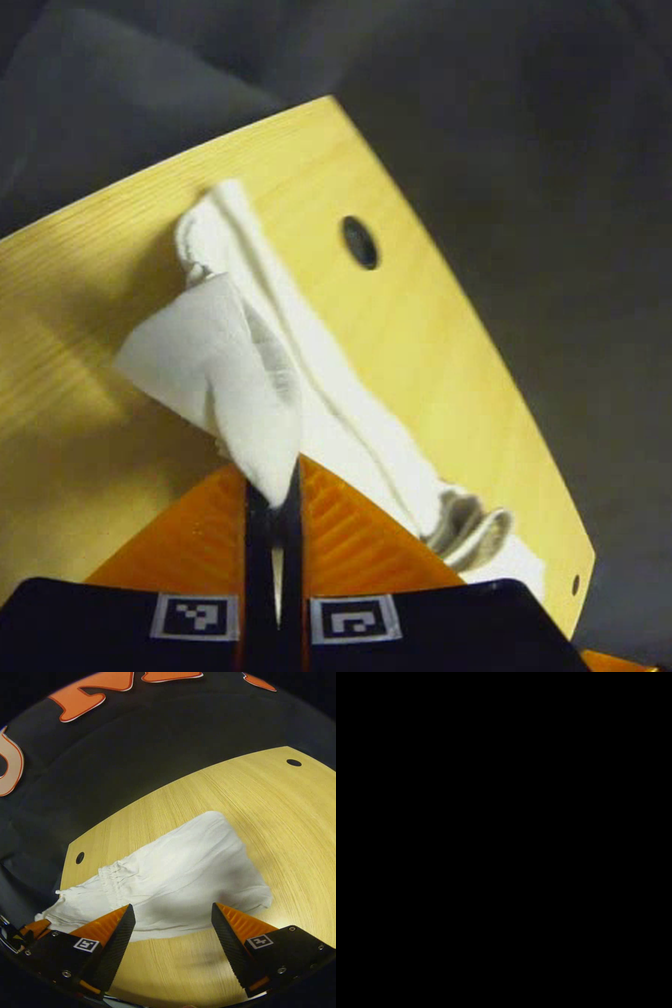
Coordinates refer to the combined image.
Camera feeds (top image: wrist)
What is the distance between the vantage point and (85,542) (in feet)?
0.60

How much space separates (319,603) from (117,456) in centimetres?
17.1

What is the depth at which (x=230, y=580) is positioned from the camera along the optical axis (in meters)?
0.09

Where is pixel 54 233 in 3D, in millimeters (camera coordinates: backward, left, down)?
(-222, 153, -60)

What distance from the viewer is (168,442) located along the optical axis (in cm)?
23.7

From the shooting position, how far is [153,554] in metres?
0.10

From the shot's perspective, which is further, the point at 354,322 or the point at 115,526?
the point at 354,322

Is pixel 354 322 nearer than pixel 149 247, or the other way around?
pixel 149 247

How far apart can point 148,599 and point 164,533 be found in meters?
0.04

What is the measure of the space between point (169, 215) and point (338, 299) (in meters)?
0.16

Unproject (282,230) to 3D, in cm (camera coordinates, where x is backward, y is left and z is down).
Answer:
(-37.0, 4.3, -9.5)

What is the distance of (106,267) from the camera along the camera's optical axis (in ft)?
0.79

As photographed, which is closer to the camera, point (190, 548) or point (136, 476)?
point (190, 548)

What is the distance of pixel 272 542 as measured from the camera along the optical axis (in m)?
0.11

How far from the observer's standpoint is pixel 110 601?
71 millimetres

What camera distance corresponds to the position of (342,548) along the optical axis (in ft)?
0.36

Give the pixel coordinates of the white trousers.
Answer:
(245,378)

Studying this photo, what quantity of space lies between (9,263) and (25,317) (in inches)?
1.33
